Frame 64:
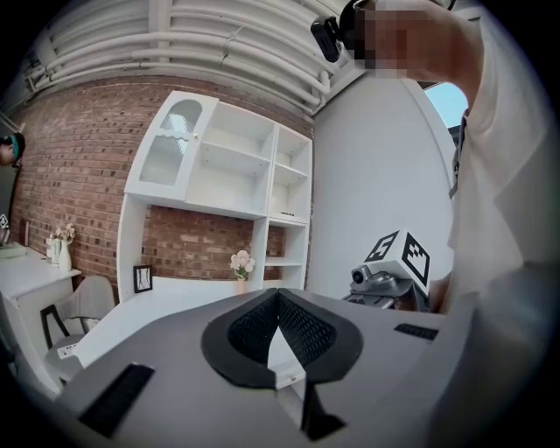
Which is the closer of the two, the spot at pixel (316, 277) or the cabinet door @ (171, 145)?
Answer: the cabinet door @ (171, 145)
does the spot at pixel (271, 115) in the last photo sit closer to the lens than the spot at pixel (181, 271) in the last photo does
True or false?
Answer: false
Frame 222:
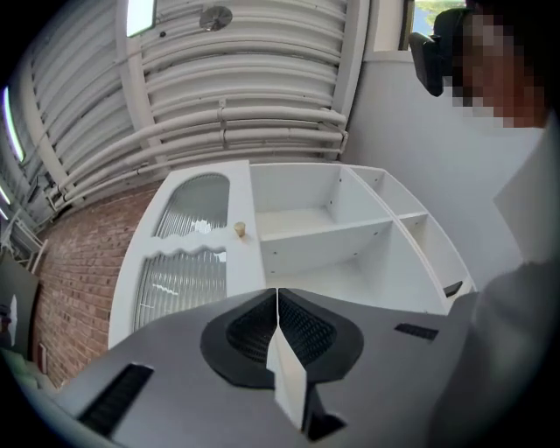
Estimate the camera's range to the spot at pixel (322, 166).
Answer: 505 millimeters
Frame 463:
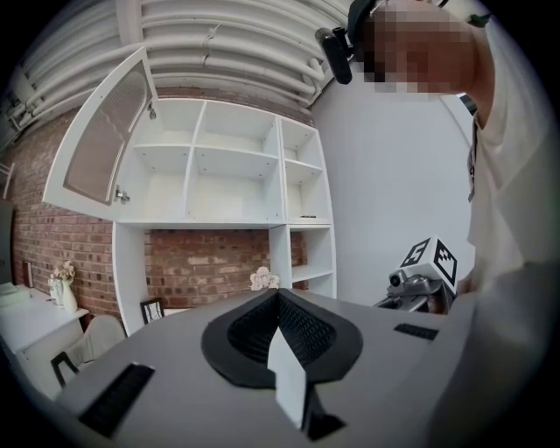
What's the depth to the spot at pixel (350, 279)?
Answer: 923 millimeters
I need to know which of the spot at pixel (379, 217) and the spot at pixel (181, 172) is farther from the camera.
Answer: the spot at pixel (379, 217)
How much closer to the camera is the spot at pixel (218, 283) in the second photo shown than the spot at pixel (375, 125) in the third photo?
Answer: 495 millimeters
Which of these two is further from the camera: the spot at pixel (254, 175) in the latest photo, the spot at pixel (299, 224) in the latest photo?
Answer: the spot at pixel (254, 175) in the latest photo
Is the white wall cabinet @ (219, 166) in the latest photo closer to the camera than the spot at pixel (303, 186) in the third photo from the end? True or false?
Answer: true
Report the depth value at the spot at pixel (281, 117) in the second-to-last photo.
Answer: 801 millimeters
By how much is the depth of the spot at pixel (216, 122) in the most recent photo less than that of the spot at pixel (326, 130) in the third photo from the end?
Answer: 548 millimeters
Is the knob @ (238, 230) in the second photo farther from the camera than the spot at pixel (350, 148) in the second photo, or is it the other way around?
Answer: the spot at pixel (350, 148) in the second photo
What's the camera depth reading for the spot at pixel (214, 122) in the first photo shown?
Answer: 735 millimeters
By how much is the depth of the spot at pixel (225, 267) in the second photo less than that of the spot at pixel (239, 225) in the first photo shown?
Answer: 728 millimeters
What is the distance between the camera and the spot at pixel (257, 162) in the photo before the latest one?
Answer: 1105 millimeters
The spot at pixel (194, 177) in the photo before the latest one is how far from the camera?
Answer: 364 millimeters
